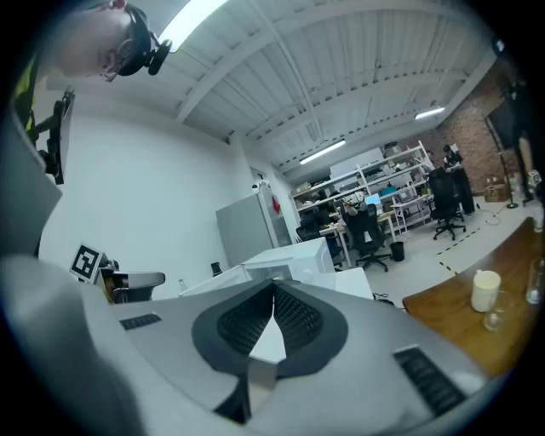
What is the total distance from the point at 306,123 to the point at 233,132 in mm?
1311

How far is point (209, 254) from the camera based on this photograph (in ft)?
3.66

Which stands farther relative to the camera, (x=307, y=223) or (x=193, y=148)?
(x=307, y=223)

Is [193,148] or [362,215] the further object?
[362,215]

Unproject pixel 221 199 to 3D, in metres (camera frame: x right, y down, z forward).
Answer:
(-0.624, -0.199, 1.497)

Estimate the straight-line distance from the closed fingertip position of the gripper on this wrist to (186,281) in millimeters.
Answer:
1114

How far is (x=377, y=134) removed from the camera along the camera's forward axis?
268.6 centimetres

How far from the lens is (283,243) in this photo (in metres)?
1.11

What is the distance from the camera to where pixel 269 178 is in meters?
2.38

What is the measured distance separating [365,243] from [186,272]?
2210mm

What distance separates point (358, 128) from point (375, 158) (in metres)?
1.30

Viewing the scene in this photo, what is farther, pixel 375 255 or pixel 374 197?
pixel 374 197

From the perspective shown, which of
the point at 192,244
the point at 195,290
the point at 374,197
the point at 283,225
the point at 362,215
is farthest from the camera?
the point at 374,197

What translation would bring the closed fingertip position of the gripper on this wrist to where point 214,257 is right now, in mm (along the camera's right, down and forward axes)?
(-563, 350, 1044)

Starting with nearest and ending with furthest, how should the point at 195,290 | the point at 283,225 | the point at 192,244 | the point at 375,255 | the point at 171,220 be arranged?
the point at 195,290 → the point at 171,220 → the point at 192,244 → the point at 283,225 → the point at 375,255

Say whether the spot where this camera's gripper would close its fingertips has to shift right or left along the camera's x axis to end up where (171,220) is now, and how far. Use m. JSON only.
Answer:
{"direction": "left", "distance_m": 0.844}

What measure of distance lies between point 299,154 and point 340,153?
122.1 centimetres

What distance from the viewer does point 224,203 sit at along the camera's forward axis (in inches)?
59.33

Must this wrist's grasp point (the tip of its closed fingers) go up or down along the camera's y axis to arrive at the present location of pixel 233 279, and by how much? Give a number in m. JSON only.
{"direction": "down", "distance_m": 0.281}

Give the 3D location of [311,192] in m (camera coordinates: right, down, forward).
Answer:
(1.156, -0.702, 3.776)

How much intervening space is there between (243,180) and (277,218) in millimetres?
983

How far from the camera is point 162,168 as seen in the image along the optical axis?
0.94 meters

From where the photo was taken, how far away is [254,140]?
2.37 meters

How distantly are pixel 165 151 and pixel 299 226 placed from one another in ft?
10.86

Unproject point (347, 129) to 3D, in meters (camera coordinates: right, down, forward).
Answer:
(1.902, -2.220, 2.678)

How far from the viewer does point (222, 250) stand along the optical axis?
4.142 ft

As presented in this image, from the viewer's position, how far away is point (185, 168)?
1.16m
